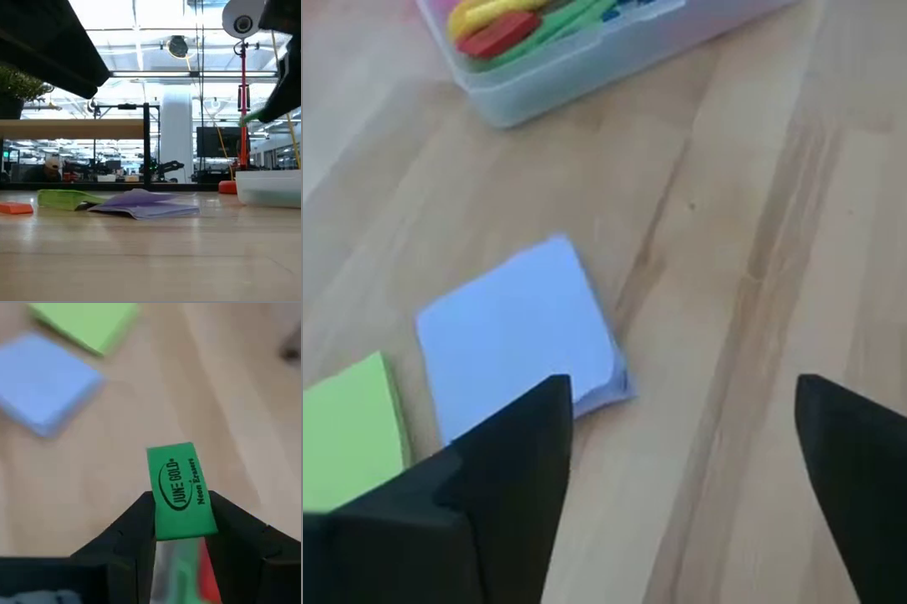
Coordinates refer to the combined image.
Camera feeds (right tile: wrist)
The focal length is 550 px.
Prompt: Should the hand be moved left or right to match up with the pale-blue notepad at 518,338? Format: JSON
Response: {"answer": "left"}

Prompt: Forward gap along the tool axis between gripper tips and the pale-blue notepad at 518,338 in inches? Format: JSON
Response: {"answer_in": 3.9}

